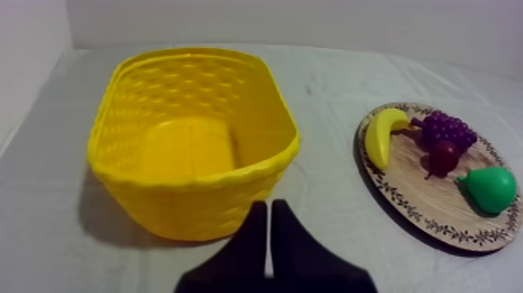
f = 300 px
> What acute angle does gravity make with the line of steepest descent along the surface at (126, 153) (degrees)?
13
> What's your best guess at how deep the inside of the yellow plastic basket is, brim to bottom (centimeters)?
11.4
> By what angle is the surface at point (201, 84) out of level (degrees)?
84
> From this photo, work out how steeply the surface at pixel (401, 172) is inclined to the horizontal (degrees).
7
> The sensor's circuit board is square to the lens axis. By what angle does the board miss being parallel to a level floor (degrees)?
47
